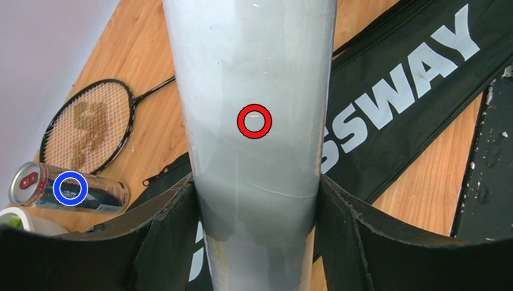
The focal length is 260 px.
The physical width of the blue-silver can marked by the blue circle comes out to 5 centimeters.
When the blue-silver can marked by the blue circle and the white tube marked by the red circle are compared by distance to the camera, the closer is the white tube.
